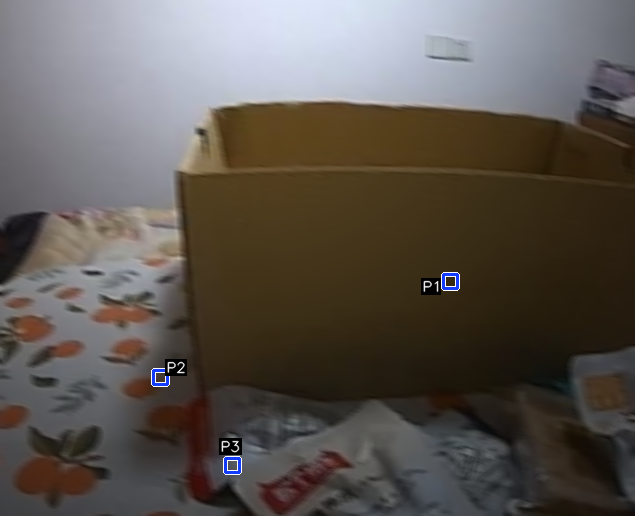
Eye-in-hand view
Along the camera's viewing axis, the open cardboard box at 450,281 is 0.28 m out.
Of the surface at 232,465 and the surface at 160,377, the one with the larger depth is the surface at 160,377.
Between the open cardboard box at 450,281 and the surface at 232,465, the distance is 0.13 m.
